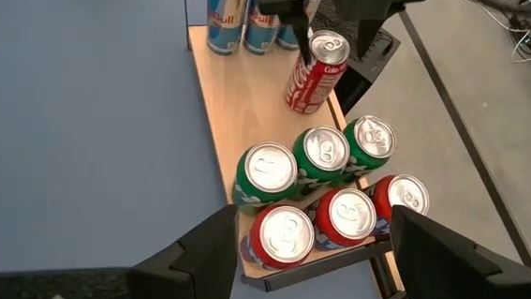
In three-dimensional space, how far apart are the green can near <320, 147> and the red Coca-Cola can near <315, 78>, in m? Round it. 0.12 meters
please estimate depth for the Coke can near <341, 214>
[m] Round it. 0.32 meters
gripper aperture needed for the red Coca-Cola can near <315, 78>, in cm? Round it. 6 centimeters
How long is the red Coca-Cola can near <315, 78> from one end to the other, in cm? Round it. 13 centimeters
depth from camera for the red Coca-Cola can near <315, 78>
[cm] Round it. 41 centimeters
